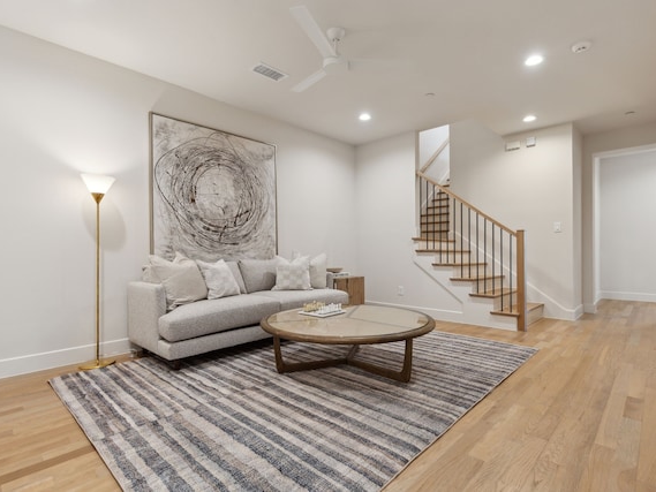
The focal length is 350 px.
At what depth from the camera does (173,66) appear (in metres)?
3.23

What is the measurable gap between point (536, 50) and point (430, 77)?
0.91m

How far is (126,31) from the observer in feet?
8.87

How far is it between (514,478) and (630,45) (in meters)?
3.42

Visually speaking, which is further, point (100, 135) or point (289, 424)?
point (100, 135)

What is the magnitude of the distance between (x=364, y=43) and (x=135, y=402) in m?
3.12

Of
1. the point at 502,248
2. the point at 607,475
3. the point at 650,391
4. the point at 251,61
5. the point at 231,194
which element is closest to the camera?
the point at 607,475

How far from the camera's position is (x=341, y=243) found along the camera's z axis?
5630 mm

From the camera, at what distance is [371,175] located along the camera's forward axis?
5706 mm

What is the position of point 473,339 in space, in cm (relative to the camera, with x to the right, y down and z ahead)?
(153, 98, 369)

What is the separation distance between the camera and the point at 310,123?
4.83 m

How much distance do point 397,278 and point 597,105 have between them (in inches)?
128

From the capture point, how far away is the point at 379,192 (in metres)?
5.60

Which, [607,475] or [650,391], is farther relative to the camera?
[650,391]

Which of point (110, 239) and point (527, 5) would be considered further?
point (110, 239)

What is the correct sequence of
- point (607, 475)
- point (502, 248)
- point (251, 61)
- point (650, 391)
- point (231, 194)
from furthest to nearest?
point (502, 248) > point (231, 194) > point (251, 61) > point (650, 391) > point (607, 475)

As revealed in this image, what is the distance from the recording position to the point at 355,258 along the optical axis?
5.88 meters

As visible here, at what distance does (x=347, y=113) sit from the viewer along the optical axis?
4.45 meters

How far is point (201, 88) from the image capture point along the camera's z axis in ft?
12.1

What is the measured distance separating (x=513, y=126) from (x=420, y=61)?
2.44m

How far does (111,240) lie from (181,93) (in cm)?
170

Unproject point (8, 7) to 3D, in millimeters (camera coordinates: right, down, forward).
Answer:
(-2239, -1674, 2438)

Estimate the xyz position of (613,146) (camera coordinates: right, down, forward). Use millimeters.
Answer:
(4098, -1423, 5028)
